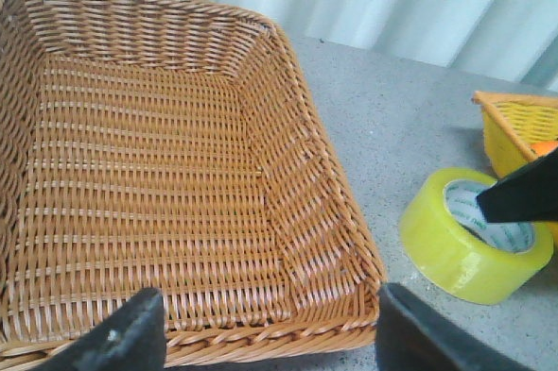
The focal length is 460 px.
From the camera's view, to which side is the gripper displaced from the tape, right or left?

left

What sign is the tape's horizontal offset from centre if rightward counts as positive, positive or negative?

positive

